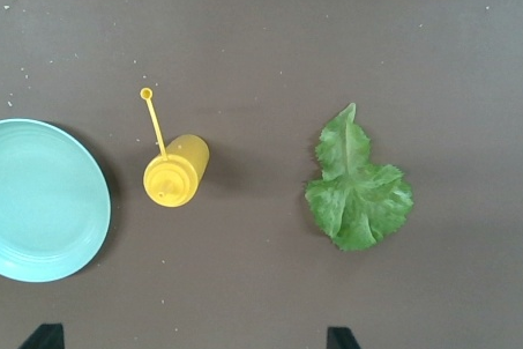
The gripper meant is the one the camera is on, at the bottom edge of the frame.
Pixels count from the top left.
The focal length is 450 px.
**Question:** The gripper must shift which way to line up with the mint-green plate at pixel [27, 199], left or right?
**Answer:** Left

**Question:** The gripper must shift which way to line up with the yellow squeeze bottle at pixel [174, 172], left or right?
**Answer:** Left

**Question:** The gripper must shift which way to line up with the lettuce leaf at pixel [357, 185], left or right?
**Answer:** Right

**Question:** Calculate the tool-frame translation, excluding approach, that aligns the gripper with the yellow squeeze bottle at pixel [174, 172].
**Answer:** Left: 0.033m and up: 0.036m

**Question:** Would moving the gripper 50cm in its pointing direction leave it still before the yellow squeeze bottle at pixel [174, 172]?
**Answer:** No

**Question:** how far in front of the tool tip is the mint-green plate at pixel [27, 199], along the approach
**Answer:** Approx. 0.380m

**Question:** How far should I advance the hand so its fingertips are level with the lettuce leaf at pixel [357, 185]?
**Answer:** Approx. 0.355m

